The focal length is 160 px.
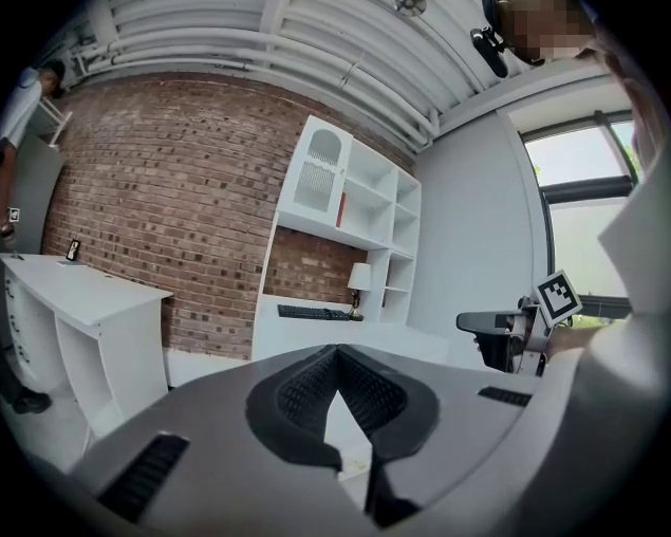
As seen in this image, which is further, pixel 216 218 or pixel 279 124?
pixel 279 124

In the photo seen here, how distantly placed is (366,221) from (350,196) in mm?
243

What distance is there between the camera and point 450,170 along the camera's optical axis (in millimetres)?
1212

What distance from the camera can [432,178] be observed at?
4.583 ft

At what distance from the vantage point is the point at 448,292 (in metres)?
1.151

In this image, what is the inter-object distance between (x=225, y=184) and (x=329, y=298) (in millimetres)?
1045

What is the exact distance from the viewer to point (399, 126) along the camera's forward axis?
3.739 feet

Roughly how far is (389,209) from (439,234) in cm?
64.5

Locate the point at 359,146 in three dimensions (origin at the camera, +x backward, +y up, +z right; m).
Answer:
(-0.899, 0.808, 0.161)

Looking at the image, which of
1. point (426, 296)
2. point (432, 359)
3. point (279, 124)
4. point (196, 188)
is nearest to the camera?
point (432, 359)

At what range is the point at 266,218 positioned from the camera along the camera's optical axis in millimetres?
950

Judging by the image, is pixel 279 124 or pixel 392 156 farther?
pixel 392 156

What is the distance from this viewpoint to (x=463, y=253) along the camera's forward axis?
1088mm

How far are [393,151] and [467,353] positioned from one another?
2004 mm

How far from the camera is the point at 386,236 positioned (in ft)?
3.342

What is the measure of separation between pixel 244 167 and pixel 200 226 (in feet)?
1.552

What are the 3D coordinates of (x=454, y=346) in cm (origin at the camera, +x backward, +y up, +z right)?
(-100.5, -60.8, 93.2)

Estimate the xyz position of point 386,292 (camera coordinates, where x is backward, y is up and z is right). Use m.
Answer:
(-1.302, -0.201, 0.427)

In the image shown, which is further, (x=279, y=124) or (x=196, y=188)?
(x=279, y=124)

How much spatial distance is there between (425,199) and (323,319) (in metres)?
1.539

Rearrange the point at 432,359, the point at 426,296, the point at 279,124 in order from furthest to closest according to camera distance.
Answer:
the point at 426,296 → the point at 279,124 → the point at 432,359

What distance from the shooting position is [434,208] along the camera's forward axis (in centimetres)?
135.8

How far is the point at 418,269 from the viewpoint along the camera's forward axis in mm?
1439
